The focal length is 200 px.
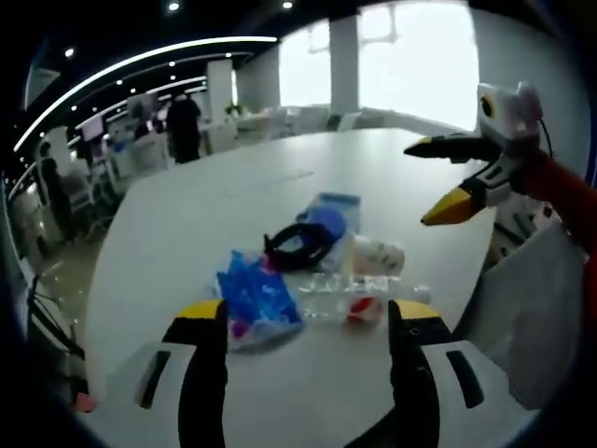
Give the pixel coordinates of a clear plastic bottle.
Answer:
(350,306)

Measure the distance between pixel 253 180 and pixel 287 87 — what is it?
428.8 cm

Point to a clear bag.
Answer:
(331,217)

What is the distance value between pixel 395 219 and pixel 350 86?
305.7 cm

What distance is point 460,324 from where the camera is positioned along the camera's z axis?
19.3 cm

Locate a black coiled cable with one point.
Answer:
[298,245]

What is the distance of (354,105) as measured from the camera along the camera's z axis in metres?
2.683

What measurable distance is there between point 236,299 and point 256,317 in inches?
2.32

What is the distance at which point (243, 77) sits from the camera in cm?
486.1

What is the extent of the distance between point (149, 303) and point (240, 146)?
3.160 m

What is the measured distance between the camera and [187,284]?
0.278 metres

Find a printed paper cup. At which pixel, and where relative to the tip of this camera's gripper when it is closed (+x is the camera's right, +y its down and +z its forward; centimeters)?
(378, 254), offset (10.1, -0.3, 13.3)

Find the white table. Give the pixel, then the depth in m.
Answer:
(187, 215), 0.463 m

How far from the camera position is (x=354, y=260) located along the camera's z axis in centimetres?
25.2

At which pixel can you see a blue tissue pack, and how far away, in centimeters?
(254, 297), 22.3 centimeters

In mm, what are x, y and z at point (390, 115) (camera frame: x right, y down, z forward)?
(1157, -1434, 2280)

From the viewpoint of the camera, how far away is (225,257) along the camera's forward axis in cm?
33.7

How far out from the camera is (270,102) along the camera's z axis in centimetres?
437.9

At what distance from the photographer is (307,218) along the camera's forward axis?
16.45 inches

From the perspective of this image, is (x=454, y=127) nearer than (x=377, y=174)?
No

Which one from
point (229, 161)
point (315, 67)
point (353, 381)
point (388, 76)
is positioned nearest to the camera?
point (353, 381)

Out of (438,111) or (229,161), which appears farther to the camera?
(438,111)

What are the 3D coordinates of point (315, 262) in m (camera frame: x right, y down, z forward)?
(0.015, 0.067, 0.304)
